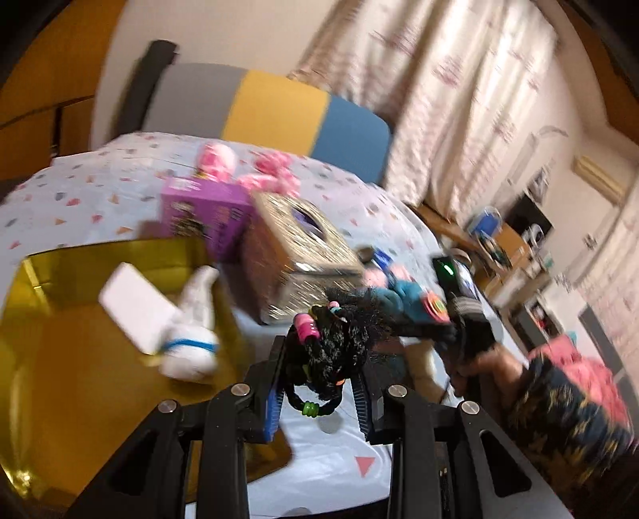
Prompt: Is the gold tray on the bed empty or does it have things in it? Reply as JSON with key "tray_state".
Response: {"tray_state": "has things in it"}

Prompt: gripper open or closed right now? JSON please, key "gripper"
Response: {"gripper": "closed"}

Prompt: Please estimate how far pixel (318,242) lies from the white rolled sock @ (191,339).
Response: Approx. 0.177 m.

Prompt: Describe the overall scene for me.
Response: A bedroom seen from a gripper's camera, with a bed covered in a patterned light sheet and a grey, yellow and blue headboard behind it. On the bed are a shiny gold tray, a purple box, a shiny gold tissue-style box and some pink soft items, while the gripper holds a dark bundle with colourful bands. A person's hand holding a black device reaches in from the right, and there are floral curtains and a cluttered desk area in the background.

